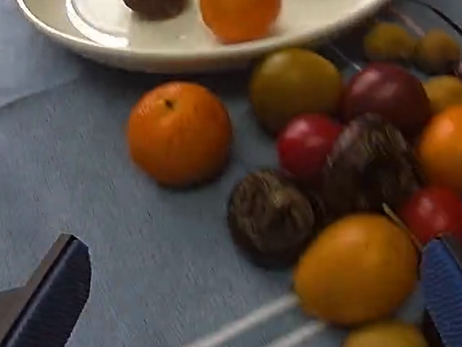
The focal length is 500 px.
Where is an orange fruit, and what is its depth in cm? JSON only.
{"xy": [356, 267], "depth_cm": 14.8}
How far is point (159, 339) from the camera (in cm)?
16.1
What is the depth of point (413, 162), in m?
0.181
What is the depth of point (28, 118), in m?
0.241
